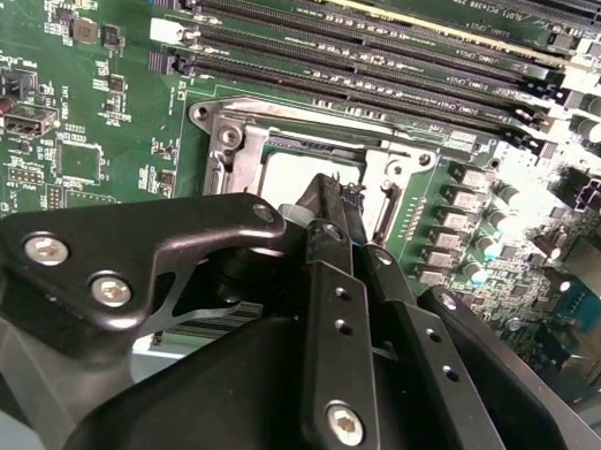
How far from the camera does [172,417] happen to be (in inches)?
2.43

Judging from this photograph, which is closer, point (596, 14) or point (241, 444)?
point (241, 444)

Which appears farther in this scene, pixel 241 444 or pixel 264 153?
pixel 264 153

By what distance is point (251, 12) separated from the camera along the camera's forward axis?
0.16 metres

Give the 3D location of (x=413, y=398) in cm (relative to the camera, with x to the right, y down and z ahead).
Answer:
(2.0, 3.1, 8.2)

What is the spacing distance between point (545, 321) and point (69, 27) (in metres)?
0.26

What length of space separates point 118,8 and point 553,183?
7.60 inches

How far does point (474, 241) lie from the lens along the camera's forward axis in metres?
0.22

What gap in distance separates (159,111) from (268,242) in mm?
97

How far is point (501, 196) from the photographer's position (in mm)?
205

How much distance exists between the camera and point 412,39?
170 mm

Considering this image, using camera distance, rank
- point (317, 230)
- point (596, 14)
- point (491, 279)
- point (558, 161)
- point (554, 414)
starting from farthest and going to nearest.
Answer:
1. point (491, 279)
2. point (558, 161)
3. point (596, 14)
4. point (317, 230)
5. point (554, 414)

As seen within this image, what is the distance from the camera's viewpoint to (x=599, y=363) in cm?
22.5

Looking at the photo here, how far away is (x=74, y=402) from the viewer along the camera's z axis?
64mm

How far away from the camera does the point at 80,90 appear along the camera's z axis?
0.17 m

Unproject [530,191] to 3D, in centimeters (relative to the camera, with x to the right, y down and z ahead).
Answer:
(10.4, -1.5, 20.7)

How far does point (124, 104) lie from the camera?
17.3 cm

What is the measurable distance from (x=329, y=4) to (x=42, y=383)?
148 mm

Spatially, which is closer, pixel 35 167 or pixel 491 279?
pixel 35 167

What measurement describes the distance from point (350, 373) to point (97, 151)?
15.0 cm

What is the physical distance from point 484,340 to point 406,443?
0.04 m

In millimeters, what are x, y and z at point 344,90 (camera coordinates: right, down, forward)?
(17, -52, 176)

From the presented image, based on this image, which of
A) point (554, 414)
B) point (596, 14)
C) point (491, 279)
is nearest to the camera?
point (554, 414)
